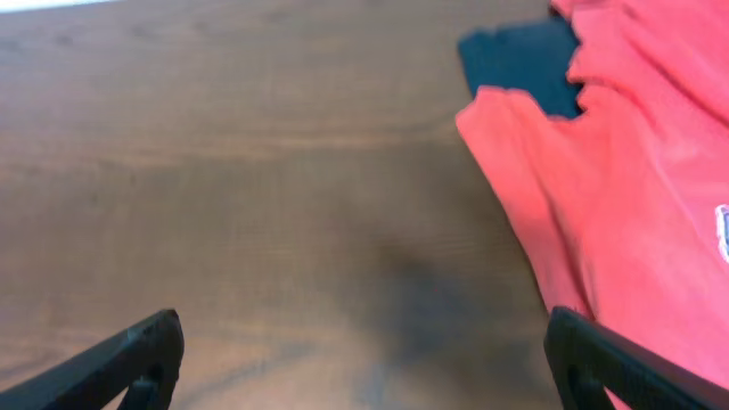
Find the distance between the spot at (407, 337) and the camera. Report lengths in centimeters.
26.1 centimeters.

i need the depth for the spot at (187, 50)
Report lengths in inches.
18.4 inches.

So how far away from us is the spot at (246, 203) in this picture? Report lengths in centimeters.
33.6 centimeters.

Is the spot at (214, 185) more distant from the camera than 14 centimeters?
Yep.

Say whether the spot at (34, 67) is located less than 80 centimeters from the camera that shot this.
Yep.

